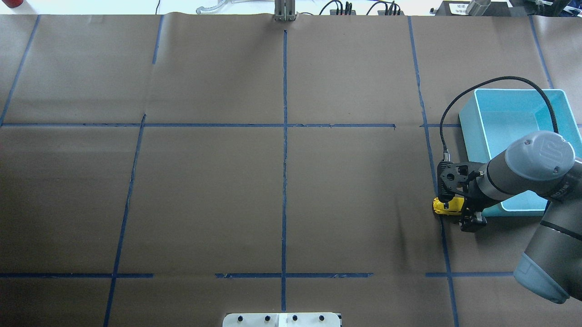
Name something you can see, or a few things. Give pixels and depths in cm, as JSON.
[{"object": "red cylinder bottle", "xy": [11, 3], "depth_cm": 116.1}, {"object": "aluminium frame post", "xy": [284, 10], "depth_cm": 99.3}, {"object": "silver metal cup", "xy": [474, 7], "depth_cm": 107.7}, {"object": "black power strip", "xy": [348, 9], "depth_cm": 112.6}]
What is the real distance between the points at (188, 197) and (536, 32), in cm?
119.0
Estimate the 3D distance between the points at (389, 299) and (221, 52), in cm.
83.5
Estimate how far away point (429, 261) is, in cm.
76.8
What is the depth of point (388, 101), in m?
0.929
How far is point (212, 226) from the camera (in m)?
0.798
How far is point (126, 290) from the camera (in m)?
0.739
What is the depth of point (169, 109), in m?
0.911
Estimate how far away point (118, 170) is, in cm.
84.9
